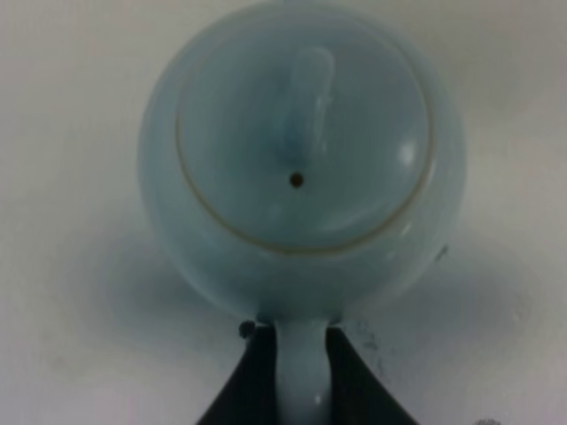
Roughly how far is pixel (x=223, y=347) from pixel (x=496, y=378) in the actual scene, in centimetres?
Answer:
around 10.4 cm
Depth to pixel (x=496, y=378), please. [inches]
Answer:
around 8.0 in
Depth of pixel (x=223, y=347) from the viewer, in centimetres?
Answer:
around 21.0 cm
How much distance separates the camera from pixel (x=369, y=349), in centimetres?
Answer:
around 20.6 cm
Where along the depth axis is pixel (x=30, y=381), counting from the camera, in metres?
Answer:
around 0.217 m
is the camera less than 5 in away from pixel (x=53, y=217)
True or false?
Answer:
false
